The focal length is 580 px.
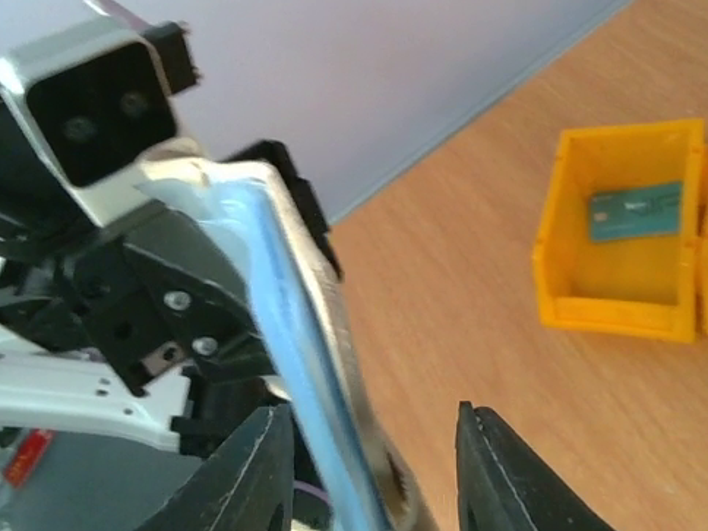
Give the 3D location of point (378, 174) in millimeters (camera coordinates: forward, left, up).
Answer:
(805, -34, 128)

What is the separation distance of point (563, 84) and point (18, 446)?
0.89 meters

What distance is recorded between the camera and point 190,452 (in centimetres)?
49.5

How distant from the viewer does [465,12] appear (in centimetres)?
68.9

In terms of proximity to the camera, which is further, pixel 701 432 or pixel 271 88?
pixel 271 88

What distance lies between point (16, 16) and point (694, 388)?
672 mm

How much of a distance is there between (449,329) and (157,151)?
0.43 metres

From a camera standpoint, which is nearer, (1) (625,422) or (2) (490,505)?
(2) (490,505)

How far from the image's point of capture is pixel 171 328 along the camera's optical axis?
20.8 centimetres

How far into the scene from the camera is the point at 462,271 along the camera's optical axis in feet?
1.99

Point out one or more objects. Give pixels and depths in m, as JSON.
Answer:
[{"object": "green card", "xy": [634, 211], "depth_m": 0.529}, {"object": "card holder", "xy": [316, 325], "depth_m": 0.122}]

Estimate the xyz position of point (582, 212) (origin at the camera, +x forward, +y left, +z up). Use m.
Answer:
(0.548, -0.222, 0.051)

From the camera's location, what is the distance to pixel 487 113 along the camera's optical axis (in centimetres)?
70.9

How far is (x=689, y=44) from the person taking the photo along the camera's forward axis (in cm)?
59.6

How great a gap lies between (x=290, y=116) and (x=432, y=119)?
19.9 cm

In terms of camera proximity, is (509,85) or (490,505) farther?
(509,85)

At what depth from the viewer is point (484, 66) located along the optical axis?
74.8cm

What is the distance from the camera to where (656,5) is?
25.55 inches
